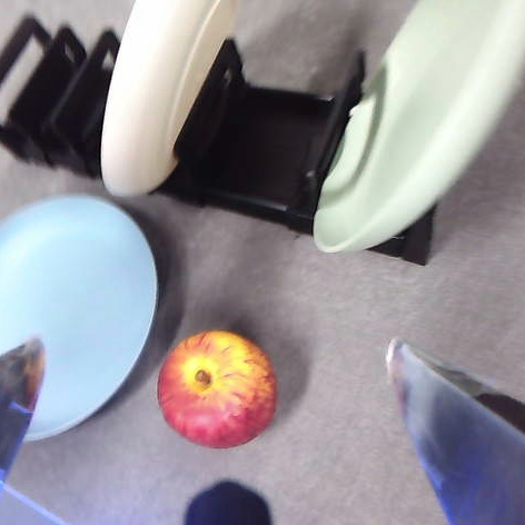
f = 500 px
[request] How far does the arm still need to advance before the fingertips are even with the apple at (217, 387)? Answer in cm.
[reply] The apple at (217, 387): 13.1 cm.
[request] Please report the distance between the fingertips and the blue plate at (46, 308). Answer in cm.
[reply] About 32.7 cm from the blue plate at (46, 308).
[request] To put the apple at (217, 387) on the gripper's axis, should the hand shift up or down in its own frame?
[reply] It's down in the gripper's frame.
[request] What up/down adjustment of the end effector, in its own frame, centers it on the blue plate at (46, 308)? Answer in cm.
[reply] The gripper should go 12.3 cm down.
